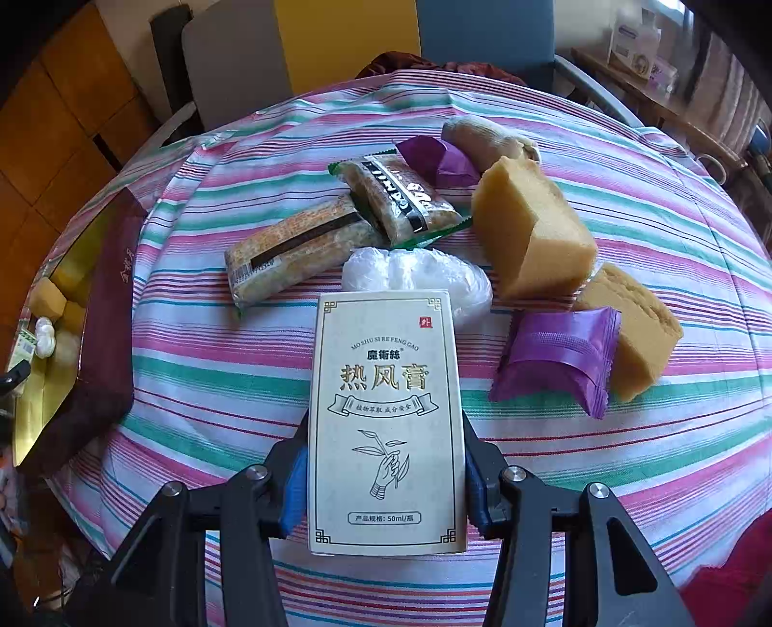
Compared to the cream medicine box at pixel (384, 414), is the yellow sponge block at pixel (540, 249) more to the left or to the right in this photo?
Right
In the displayed image, does the yellow sponge block at pixel (540, 249) lie down or up relative to the cream medicine box at pixel (384, 414)?
Up
Quick one: in the image, is the striped cloth at pixel (221, 382) right of the yellow sponge block at pixel (540, 249) or left of it?
Left
To reach where the cream medicine box at pixel (384, 414) sits, must the purple packet at pixel (433, 157) move closer to the camera or farther from the camera?
Closer
Image-space vertical direction of the yellow sponge block at pixel (540, 249) relative to the striped cloth at pixel (221, 382): up or down?
Up
In this photo, with respect to the purple packet at pixel (433, 157), does the striped cloth at pixel (221, 382) appear left or right?
Left
Thinking about the striped cloth at pixel (221, 382), would the cream medicine box at pixel (384, 414) need to go farther away from the camera or closer to the camera to end up in the same spot?
Farther
Which vertical direction in the frame gets the striped cloth at pixel (221, 382) over to the purple packet at pixel (433, 157)?
Up
